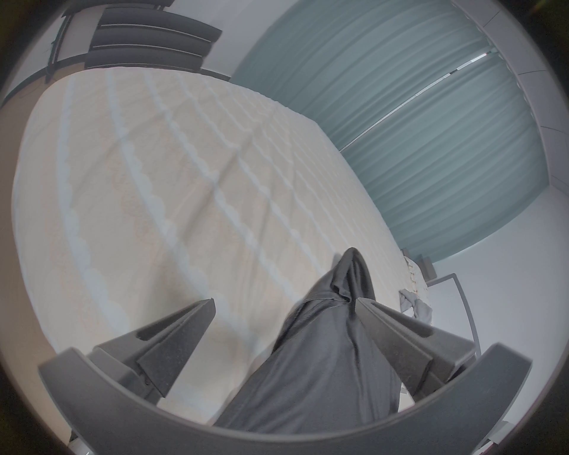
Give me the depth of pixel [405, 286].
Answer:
~76.4 centimetres.
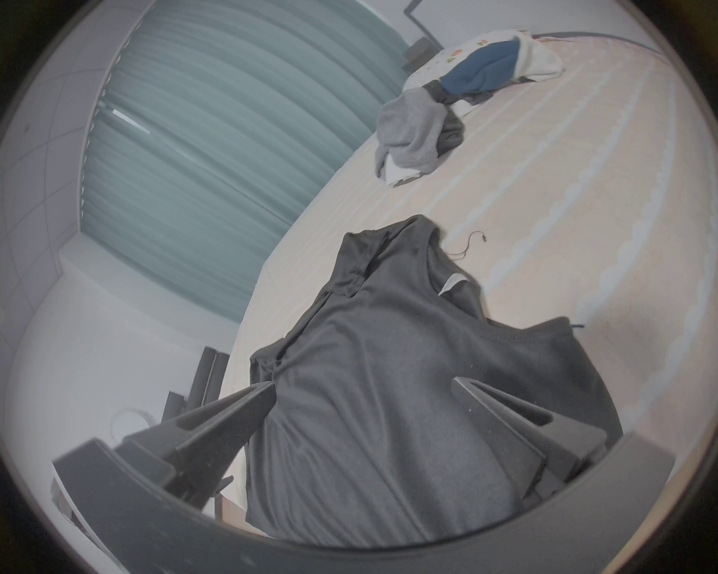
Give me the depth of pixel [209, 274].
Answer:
~176.6 centimetres.
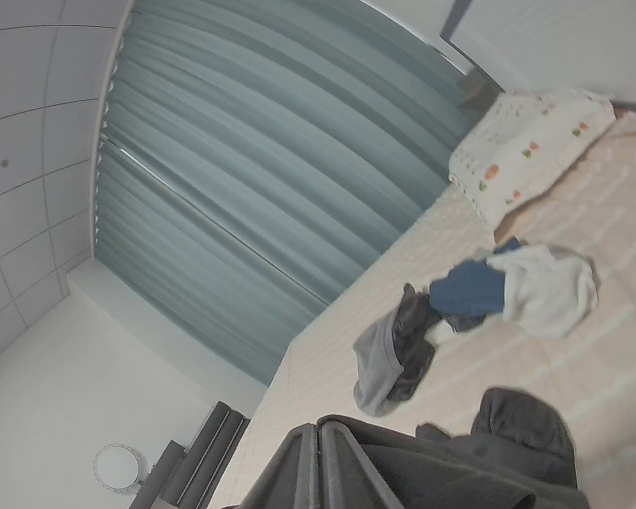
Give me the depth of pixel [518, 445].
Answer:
~20.6 centimetres.
